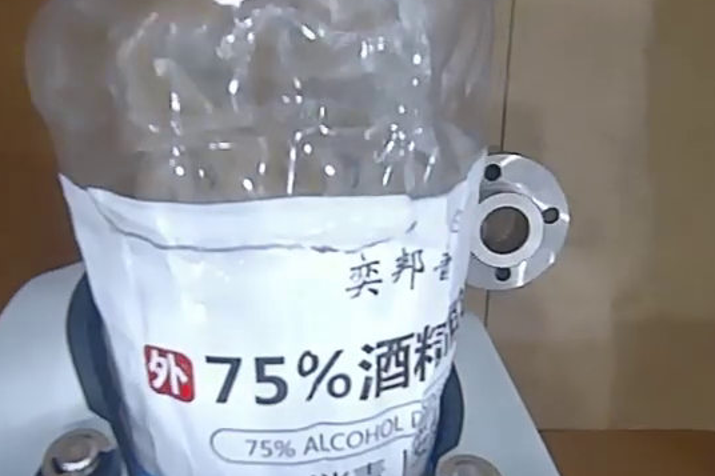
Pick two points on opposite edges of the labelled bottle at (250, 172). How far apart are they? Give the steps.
Physical size ≈ 5.4 cm
Endpoints: (58, 165), (477, 181)
Size in pixels = √((477 − 58)² + (181 − 165)²) = 419 px
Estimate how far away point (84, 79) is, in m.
0.07
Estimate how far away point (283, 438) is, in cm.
8.8
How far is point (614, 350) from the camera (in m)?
0.28
